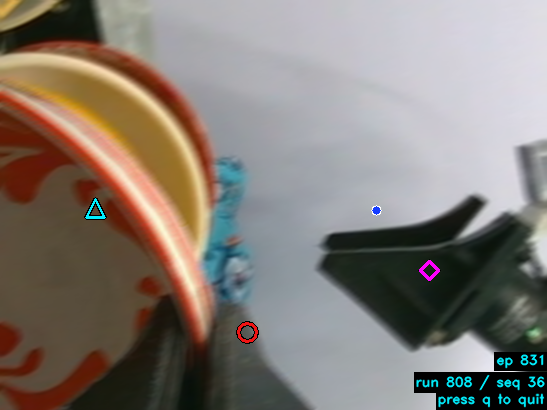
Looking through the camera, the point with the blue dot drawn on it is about 757 mm away.
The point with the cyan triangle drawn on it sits 164 mm from the camera.
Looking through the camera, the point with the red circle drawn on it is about 121 mm away.
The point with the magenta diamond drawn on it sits 443 mm from the camera.
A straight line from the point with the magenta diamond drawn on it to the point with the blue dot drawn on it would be 316 mm long.
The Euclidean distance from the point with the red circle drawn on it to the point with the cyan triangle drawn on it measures 60 mm.
